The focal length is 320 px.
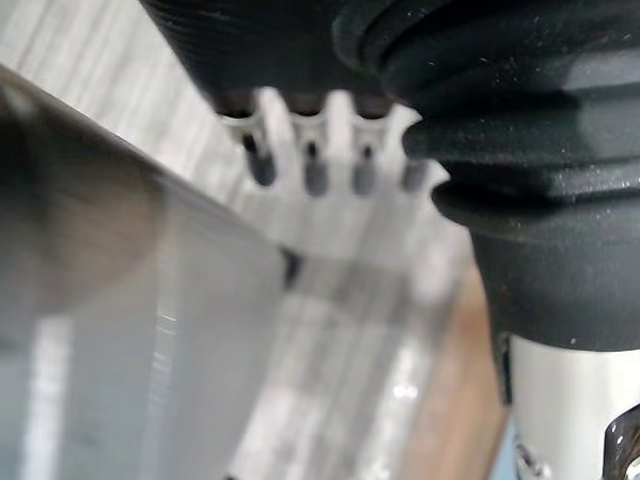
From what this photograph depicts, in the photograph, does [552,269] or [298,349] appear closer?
[552,269]

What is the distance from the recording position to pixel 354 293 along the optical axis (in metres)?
0.511

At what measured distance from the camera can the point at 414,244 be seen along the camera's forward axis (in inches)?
20.70

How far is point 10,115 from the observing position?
96 millimetres

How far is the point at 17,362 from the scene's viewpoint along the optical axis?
0.097 meters

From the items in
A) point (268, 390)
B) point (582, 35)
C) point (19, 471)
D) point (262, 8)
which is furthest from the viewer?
point (268, 390)

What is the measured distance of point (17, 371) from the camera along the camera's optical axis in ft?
0.318

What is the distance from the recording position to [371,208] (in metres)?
0.523

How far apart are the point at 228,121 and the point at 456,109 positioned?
0.091 meters

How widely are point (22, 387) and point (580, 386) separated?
0.155 metres

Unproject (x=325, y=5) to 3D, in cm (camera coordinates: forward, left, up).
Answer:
(6.6, -0.1, 4.6)

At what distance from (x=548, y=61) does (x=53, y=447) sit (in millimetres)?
165

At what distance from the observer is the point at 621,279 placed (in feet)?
0.196

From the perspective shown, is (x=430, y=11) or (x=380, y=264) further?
(x=380, y=264)

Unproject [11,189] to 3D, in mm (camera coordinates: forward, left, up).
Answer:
(96, 90, 14)

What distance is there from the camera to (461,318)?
1.707ft

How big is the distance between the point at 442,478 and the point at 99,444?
0.480 m

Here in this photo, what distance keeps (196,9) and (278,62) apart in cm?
2.1

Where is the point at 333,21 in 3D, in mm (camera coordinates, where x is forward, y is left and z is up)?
(67, -3, 44)

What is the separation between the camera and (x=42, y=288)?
0.340ft

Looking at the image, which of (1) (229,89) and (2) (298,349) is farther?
(2) (298,349)

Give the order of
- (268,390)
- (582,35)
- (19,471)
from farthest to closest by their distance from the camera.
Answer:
(268,390) → (19,471) → (582,35)

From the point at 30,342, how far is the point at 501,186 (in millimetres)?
138
